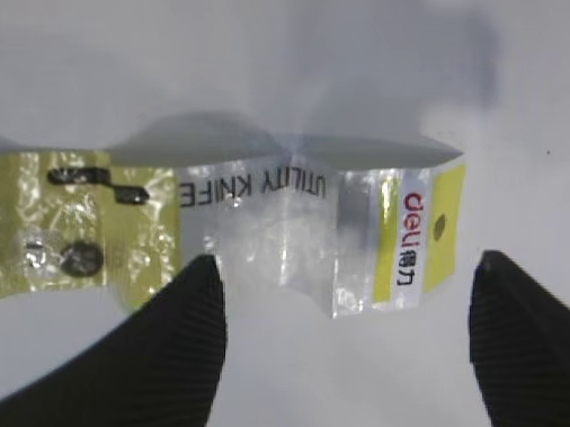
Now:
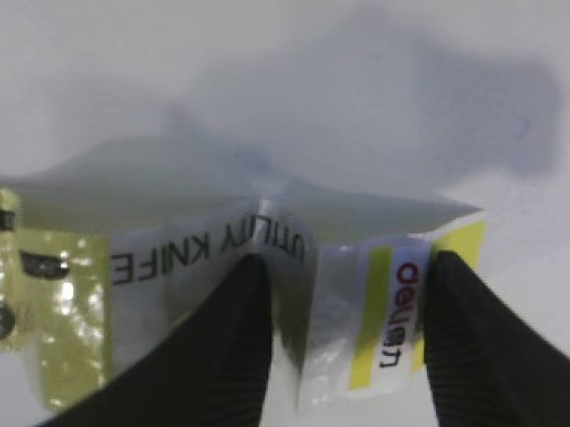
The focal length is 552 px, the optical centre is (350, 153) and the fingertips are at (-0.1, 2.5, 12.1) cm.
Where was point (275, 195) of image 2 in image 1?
[300, 148]
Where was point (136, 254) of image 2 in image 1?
[196, 184]
